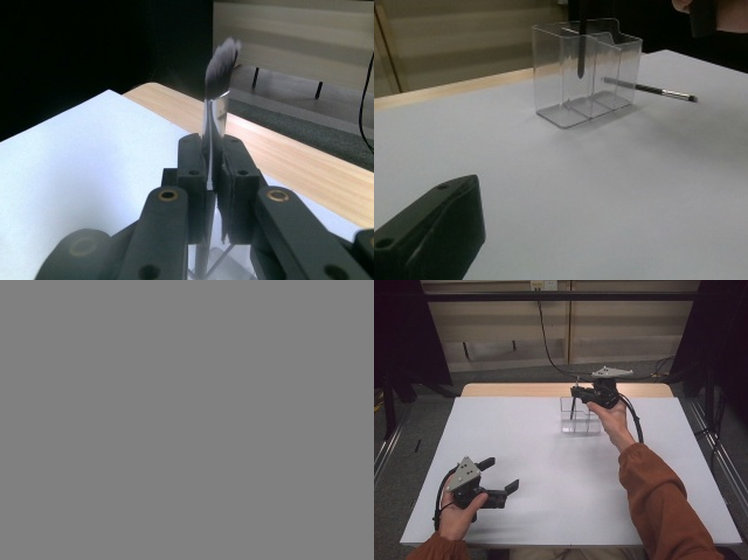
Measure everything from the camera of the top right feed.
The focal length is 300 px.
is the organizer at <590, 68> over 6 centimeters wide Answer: yes
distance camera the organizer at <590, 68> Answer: about 32.4 centimeters
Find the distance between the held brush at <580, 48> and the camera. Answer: about 30.3 centimeters
